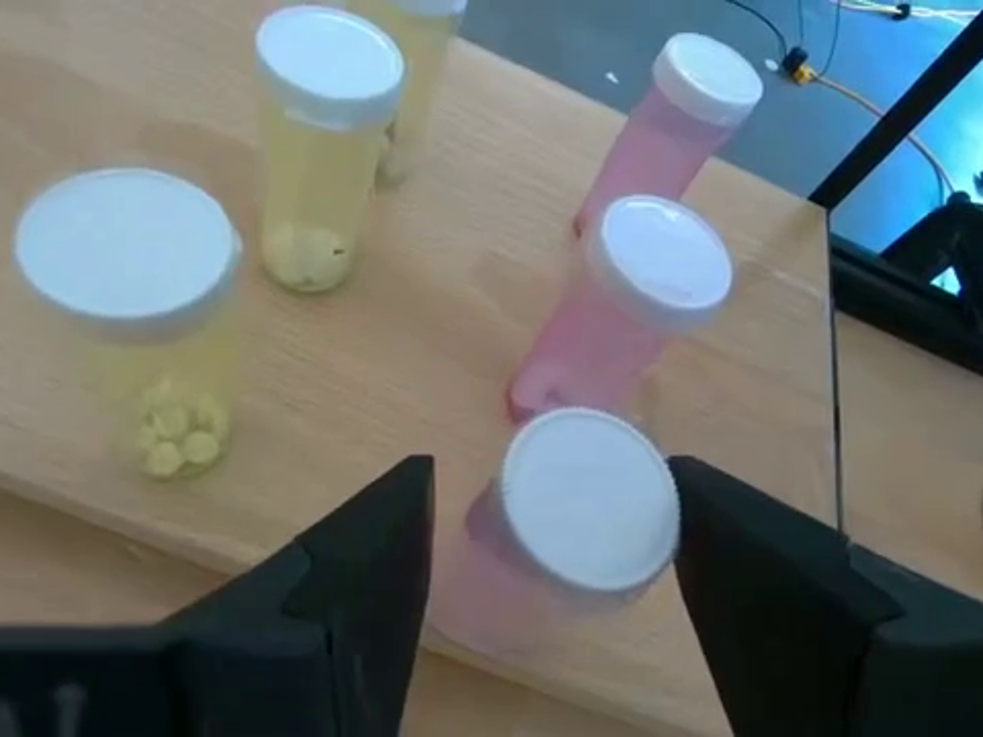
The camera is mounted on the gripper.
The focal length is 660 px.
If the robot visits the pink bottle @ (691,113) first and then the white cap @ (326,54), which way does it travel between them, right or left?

left

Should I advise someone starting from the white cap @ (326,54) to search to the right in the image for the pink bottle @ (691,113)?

yes

